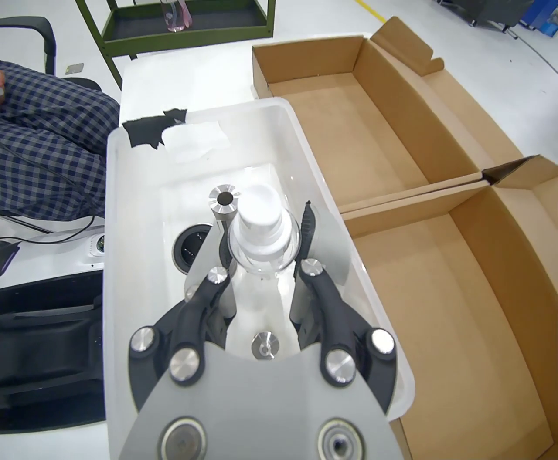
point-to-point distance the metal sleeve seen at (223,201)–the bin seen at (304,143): 10.5 centimetres
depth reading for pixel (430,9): 199.9 centimetres
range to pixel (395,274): 25.0 centimetres
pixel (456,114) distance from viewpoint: 39.9 centimetres
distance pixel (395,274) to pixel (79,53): 238.8 centimetres
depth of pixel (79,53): 140.1 centimetres
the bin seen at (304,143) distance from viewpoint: 20.5 centimetres
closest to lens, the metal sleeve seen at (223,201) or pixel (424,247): the metal sleeve seen at (223,201)
